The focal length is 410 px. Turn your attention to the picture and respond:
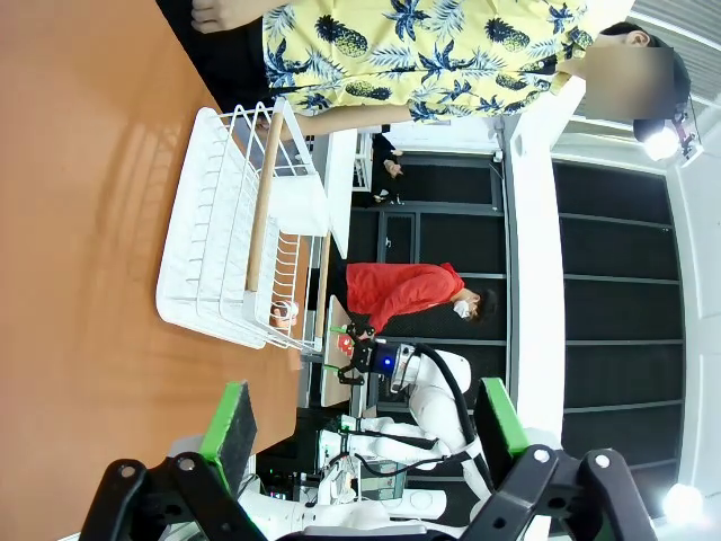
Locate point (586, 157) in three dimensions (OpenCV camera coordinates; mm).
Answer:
(2147, -1132, 3358)

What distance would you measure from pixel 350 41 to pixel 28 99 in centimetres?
52.2

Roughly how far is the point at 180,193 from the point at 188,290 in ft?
0.44

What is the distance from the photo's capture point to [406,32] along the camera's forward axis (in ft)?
1.96

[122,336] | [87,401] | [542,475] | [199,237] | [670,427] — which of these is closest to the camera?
[542,475]

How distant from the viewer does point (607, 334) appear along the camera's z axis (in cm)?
303.2

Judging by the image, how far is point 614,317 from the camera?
10.036 feet

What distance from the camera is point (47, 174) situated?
0.27 metres

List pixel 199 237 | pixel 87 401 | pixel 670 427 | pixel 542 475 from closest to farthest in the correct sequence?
1. pixel 542 475
2. pixel 87 401
3. pixel 199 237
4. pixel 670 427

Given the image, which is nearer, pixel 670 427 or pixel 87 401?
pixel 87 401

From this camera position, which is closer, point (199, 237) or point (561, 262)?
point (199, 237)

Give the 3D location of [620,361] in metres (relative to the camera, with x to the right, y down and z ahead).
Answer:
(2.229, 0.726, 2.962)

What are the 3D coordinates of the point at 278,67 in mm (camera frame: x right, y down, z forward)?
(-143, -367, 642)

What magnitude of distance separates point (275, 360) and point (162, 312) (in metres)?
0.52

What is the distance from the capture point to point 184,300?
487mm

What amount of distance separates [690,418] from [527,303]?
6.421 ft

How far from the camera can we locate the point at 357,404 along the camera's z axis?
8.479 feet

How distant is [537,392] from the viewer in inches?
115.02

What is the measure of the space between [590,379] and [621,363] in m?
0.33

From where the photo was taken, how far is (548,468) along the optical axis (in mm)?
91

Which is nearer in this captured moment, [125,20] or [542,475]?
[542,475]

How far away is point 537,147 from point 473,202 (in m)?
0.81

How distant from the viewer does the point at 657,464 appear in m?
2.67
